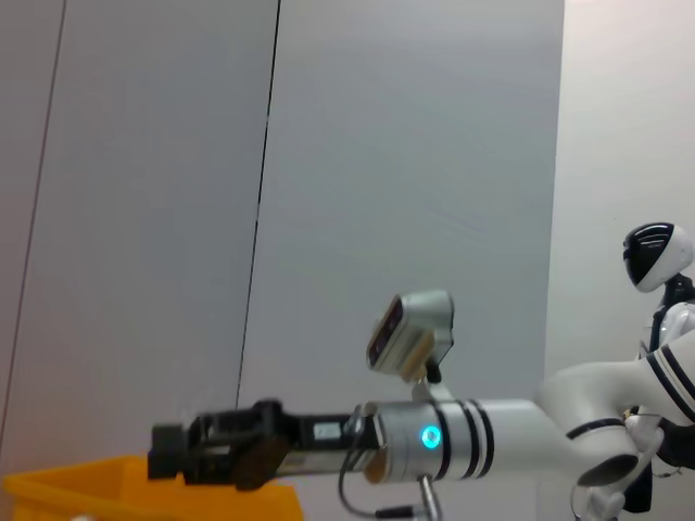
The scene depth at the surface at (50, 378) is 595 mm.
The surface at (40, 493) sits 500 mm from the camera.
The straight-line distance between the surface at (54, 363) and the surface at (121, 220) is 159 mm.
Looking through the camera, the surface at (121, 220) is about 679 mm away.
The surface at (622, 163) is at a depth of 2454 mm.
The surface at (40, 493) and the surface at (205, 358) sit about 359 mm from each other.
The surface at (205, 358) is at a depth of 852 mm.
The image puts the surface at (54, 363) at a depth of 600 mm.
